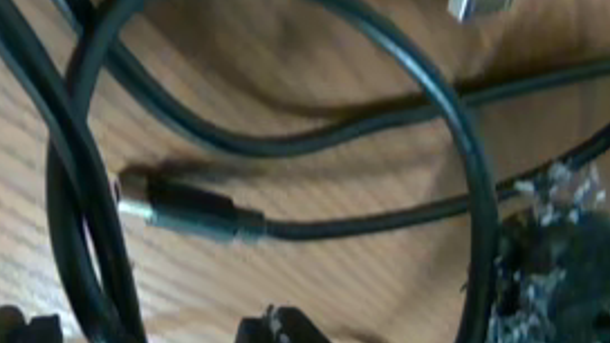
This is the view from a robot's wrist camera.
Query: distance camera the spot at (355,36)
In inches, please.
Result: approx. 5.6 inches
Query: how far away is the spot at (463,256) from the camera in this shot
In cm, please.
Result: approx. 23.5 centimeters
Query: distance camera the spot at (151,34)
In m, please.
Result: approx. 0.118 meters
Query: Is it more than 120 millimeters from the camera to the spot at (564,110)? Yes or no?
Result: yes
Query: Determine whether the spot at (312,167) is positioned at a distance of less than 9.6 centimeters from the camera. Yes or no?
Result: no
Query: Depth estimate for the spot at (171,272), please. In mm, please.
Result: approx. 170 millimeters
